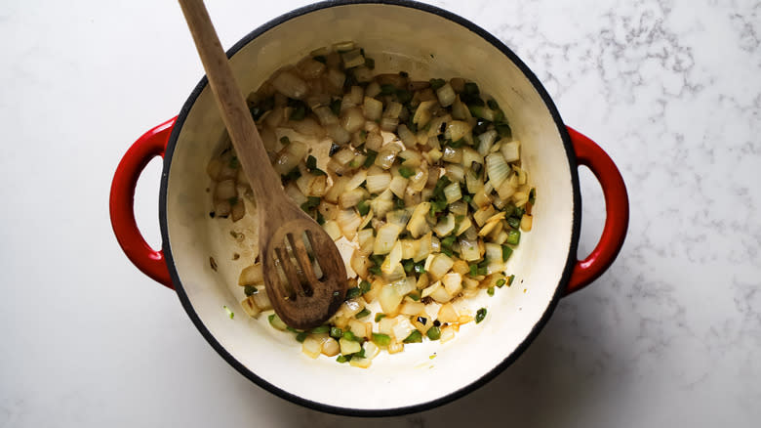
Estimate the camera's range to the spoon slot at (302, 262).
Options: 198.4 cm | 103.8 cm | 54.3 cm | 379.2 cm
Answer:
54.3 cm
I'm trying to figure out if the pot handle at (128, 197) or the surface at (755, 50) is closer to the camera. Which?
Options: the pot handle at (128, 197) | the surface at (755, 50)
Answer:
the pot handle at (128, 197)
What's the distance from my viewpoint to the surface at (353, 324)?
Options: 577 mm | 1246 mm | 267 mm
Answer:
577 mm
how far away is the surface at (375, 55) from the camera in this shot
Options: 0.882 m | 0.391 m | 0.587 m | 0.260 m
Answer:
0.587 m
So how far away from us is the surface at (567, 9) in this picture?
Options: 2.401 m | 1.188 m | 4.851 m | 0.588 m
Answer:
0.588 m
